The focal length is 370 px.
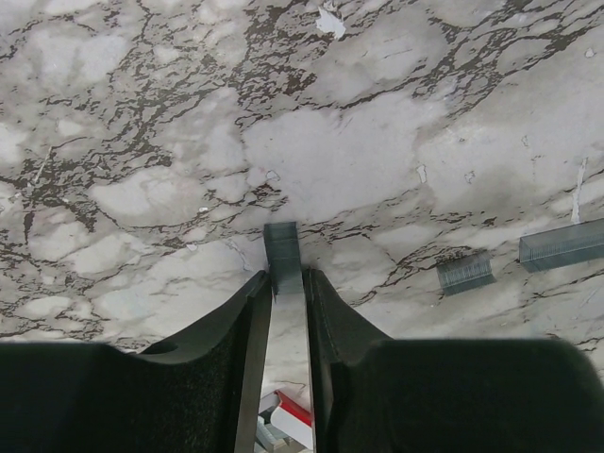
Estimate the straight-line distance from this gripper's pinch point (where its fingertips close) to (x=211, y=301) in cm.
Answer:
3.5

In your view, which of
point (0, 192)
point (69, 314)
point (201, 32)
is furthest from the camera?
point (69, 314)

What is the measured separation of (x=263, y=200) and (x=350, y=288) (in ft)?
0.173

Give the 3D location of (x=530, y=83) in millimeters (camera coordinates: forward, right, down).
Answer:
(114, 70, -46)

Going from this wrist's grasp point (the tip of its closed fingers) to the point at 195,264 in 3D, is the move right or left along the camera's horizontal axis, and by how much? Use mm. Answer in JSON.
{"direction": "left", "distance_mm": 37}

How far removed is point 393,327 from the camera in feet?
0.546

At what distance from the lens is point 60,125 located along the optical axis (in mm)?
119

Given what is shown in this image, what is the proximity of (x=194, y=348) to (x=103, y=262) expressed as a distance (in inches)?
3.74

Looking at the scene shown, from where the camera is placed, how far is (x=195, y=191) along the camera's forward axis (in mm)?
132

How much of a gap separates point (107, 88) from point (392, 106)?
0.293ft

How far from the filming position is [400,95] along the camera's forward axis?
116 mm

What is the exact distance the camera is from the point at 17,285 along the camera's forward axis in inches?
5.98

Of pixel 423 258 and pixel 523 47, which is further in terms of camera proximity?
pixel 423 258

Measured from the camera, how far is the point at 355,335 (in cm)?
8.1

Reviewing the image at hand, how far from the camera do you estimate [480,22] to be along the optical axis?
0.106 metres

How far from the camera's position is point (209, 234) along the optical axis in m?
0.141

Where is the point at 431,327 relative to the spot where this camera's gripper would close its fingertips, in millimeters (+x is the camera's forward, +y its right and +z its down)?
(18, 64, 25)

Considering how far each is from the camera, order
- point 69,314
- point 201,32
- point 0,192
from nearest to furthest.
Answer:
point 201,32, point 0,192, point 69,314

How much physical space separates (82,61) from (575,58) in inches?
5.85

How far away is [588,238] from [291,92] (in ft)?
0.418

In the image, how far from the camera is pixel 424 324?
166mm

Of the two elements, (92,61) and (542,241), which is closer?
(92,61)

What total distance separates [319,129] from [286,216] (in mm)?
34

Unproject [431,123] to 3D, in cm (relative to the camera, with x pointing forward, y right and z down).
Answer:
(12.0, 4.1, -3.5)

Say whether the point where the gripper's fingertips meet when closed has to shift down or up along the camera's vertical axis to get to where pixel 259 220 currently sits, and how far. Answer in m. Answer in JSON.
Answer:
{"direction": "up", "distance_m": 0.023}

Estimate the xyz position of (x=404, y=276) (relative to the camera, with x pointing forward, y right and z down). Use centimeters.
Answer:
(15.2, 4.1, 1.9)

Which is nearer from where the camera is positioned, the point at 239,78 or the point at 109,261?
the point at 239,78
